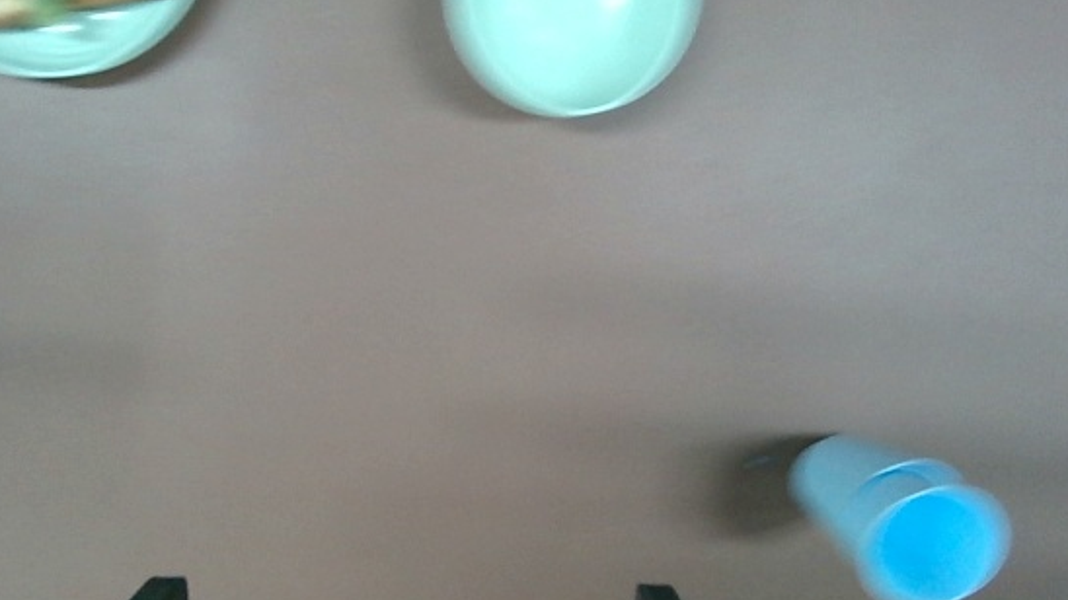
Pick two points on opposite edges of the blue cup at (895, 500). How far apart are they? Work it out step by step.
Actual size: about 12.5 cm
Edge pixels: (846, 437), (969, 593)
Size in the image = sqrt((969 - 846)^2 + (593 - 437)^2) = 199 px
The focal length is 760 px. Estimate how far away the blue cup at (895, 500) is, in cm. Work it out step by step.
Depth = focal length * actual size / size in the image = 760 * 12.5 / 199 = 47.7 cm
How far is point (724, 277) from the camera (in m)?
0.517
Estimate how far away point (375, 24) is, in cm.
47.0
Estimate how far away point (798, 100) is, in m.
0.495
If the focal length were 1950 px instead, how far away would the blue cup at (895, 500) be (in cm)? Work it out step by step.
Depth = focal length * actual size / size in the image = 1950 * 12.5 / 199 = 122.5 cm
